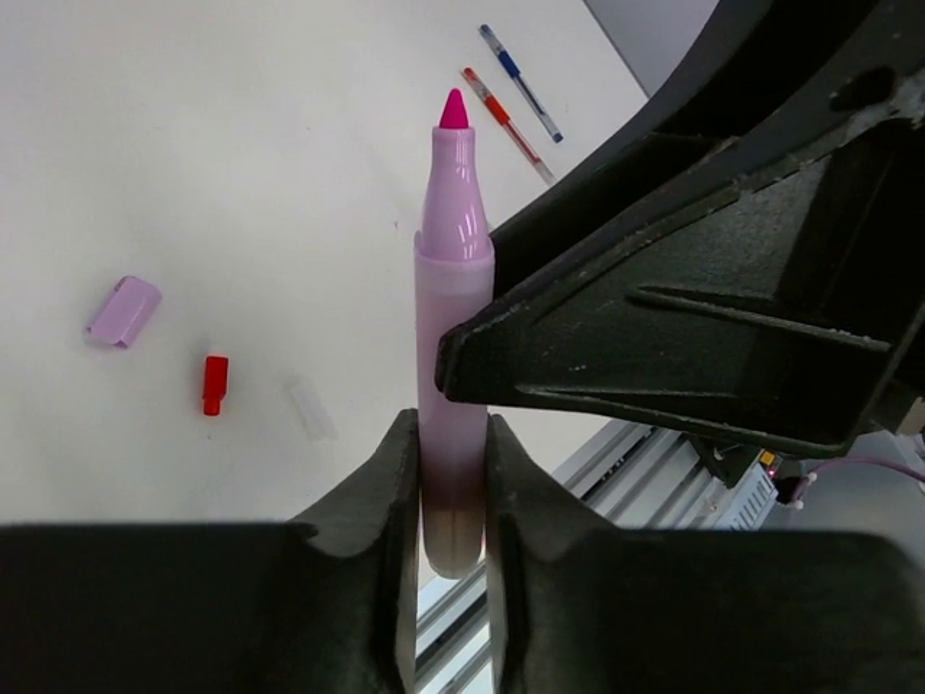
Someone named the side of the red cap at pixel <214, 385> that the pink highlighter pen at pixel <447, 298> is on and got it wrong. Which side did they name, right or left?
left

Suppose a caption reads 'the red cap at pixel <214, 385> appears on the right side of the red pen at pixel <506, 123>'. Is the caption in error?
yes

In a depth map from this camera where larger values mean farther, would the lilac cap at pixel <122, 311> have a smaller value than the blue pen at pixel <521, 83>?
yes

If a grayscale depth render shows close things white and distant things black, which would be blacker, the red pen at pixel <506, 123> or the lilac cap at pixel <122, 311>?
the red pen

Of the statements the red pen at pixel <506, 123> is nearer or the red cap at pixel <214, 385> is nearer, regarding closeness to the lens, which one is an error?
the red pen is nearer

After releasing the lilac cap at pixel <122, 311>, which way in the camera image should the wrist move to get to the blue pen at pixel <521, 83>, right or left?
right

